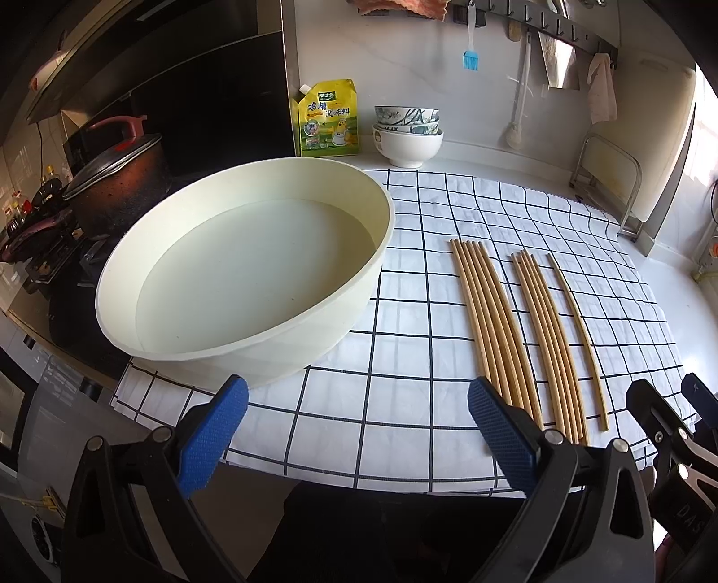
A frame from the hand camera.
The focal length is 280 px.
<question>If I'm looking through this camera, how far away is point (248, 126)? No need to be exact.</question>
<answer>Depth: 18 in.</answer>
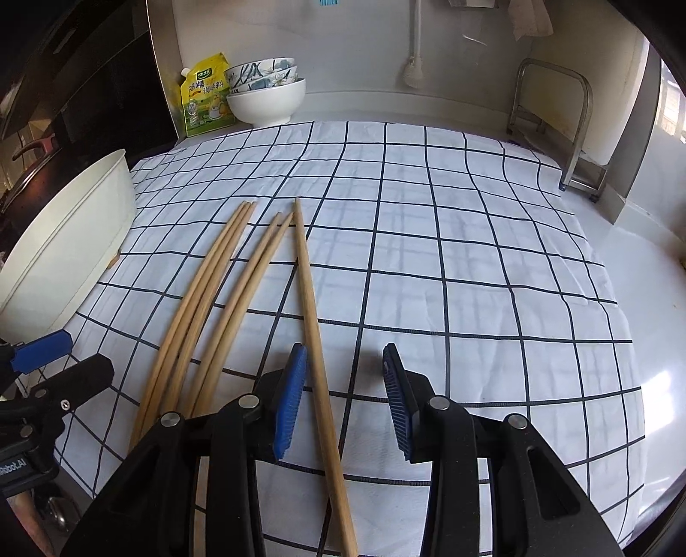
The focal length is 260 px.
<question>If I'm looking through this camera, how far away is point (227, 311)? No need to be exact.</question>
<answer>Depth: 6 in.</answer>
